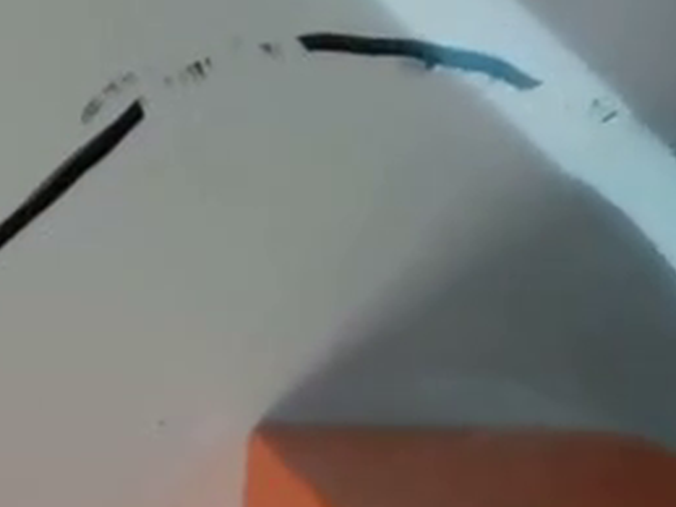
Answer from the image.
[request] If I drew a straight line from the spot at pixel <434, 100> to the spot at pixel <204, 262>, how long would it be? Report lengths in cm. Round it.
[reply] 3
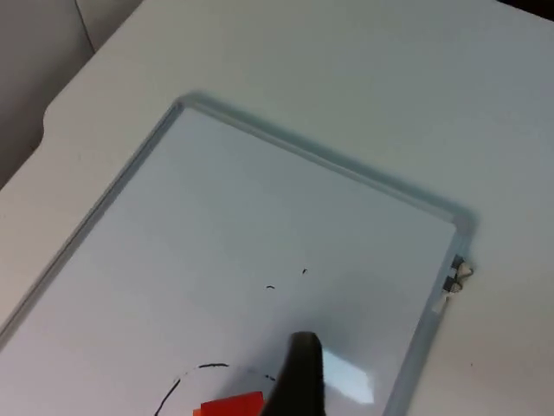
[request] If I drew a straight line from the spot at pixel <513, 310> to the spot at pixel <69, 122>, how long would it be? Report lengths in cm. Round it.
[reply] 56
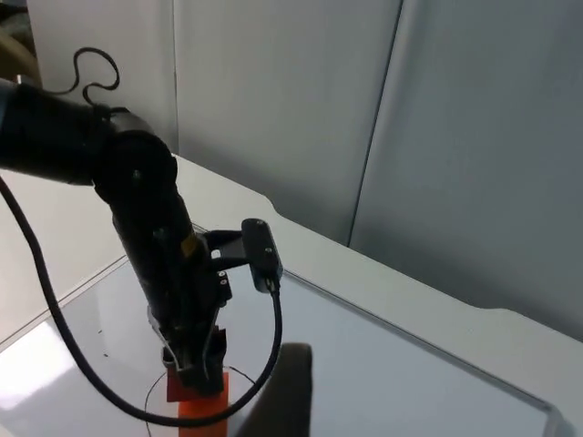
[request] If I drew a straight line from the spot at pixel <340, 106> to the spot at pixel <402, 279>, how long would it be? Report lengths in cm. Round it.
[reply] 27
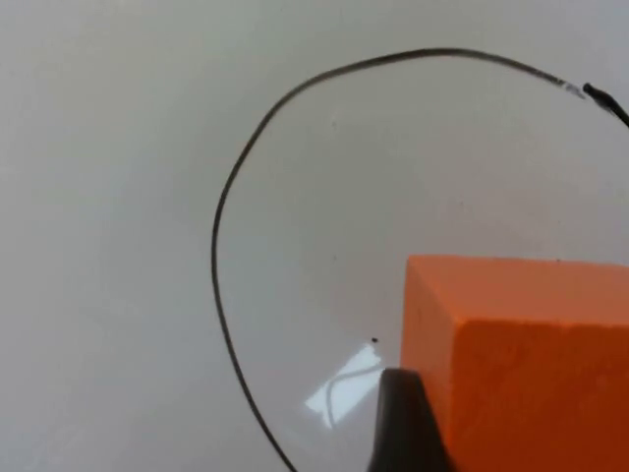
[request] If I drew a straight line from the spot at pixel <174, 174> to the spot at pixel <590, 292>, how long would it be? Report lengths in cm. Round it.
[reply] 10
